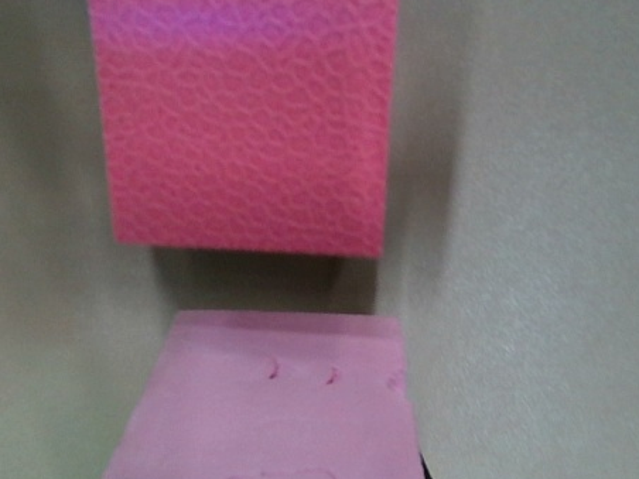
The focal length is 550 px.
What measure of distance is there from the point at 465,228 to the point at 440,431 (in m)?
0.08

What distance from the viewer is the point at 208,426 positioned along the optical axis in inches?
4.41

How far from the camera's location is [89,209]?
189 millimetres

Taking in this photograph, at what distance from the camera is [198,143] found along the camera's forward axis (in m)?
0.11

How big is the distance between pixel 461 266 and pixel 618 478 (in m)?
0.11

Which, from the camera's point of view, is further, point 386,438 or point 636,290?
point 636,290

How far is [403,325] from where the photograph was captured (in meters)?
0.19

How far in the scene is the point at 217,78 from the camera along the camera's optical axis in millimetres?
107

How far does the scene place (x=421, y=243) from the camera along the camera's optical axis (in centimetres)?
17.9

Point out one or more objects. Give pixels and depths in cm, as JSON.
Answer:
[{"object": "pink block", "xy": [269, 403], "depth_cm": 11.8}, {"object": "red block", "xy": [245, 102], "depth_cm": 10.8}]

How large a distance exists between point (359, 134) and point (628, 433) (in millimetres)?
162

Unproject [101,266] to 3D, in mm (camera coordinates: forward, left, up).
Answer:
(196, 79, -10)

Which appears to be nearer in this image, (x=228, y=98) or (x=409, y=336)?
(x=228, y=98)

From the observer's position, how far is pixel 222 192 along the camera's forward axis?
0.12 meters

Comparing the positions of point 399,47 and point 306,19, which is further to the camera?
point 399,47

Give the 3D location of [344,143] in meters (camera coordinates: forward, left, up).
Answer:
(0.109, -0.005, 0.019)

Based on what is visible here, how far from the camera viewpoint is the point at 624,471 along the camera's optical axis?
200 mm

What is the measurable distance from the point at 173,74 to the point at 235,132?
1.6 cm
